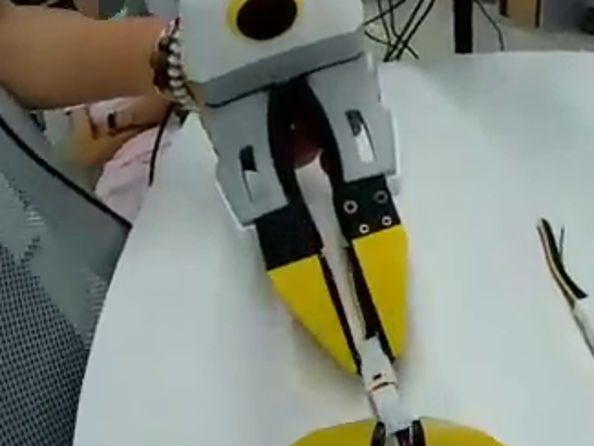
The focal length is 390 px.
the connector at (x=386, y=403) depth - 126mm
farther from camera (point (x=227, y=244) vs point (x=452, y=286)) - point (x=227, y=244)
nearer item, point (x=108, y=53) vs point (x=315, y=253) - point (x=315, y=253)
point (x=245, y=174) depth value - 164mm
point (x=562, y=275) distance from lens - 157mm
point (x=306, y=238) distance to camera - 148mm
